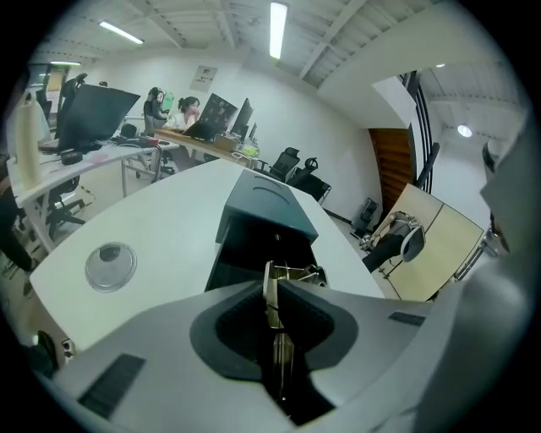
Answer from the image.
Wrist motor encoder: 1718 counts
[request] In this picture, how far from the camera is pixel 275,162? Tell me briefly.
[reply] Pixel 275,162 is at a depth of 3.15 metres.
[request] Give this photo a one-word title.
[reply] Office
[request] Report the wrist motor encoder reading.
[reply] 1718 counts
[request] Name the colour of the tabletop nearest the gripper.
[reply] White
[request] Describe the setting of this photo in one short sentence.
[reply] It is an indoor workspace with desks, monitors and people in the background.
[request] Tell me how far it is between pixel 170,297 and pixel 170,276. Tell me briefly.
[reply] From pixel 170,297 to pixel 170,276 it is 0.03 metres.
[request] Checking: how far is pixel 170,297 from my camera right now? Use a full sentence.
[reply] The distance from the camera to pixel 170,297 comes out to 0.10 metres.
